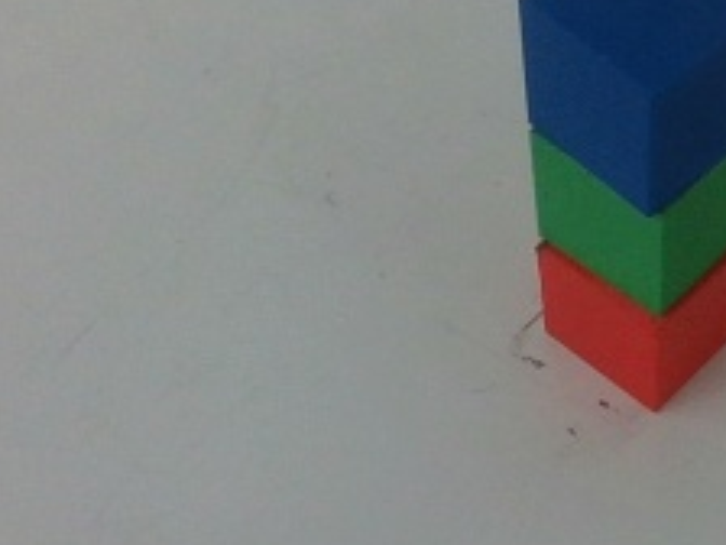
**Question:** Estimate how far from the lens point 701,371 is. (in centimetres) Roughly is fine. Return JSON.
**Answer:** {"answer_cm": 49}

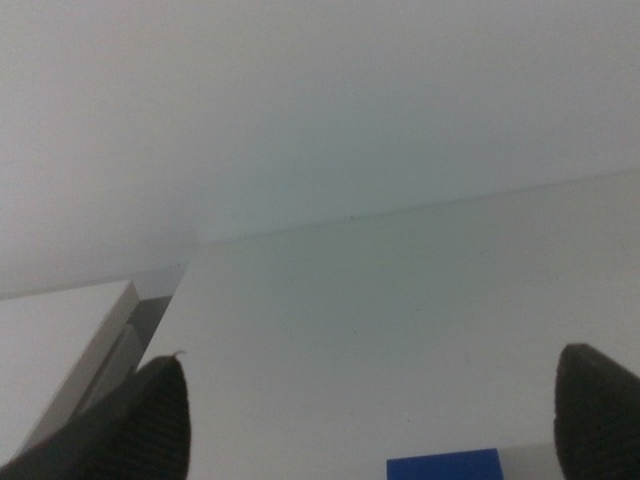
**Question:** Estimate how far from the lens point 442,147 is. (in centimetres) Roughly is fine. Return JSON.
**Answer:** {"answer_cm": 60}

